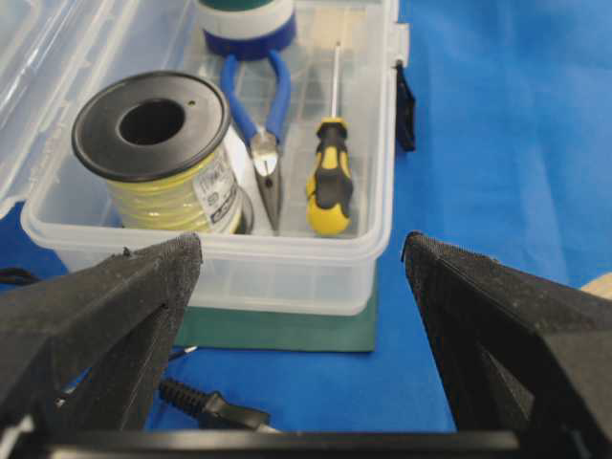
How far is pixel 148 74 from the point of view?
0.334m

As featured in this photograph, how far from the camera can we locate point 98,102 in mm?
324

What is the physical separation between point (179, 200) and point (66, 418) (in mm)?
224

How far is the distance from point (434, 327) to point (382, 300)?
0.686 feet

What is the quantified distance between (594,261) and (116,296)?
32.2 centimetres

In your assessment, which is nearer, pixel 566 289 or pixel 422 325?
pixel 566 289

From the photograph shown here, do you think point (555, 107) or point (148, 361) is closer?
point (148, 361)

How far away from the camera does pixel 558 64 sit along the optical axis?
460mm

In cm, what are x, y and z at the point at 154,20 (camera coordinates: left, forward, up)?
(10.3, 44.5, 15.0)

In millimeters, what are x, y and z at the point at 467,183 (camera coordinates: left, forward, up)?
(-112, 397, 28)

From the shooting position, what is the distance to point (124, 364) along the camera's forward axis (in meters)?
0.133

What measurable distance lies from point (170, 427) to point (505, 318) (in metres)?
0.249

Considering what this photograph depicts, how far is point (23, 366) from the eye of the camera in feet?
0.292

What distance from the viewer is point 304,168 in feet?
1.332

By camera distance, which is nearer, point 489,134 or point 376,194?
point 376,194

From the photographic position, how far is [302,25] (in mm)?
499

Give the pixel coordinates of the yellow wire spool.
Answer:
(158, 154)

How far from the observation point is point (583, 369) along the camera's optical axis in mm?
87
